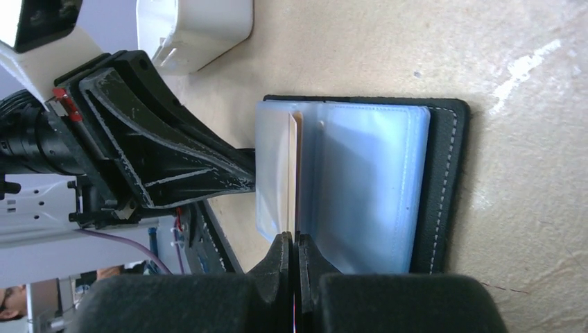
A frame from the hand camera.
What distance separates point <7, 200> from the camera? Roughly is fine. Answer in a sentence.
Its depth is about 38 cm.

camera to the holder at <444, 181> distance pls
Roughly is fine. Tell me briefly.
About 10 cm.

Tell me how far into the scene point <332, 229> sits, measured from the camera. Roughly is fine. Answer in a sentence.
It's about 15 cm away.

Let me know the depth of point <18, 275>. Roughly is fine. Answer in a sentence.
I'd estimate 84 cm.

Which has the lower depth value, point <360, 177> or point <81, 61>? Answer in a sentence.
Point <360, 177> is closer to the camera.

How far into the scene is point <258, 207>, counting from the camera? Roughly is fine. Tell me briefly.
21 cm.

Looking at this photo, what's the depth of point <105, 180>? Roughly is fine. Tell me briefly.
Approximately 20 cm.

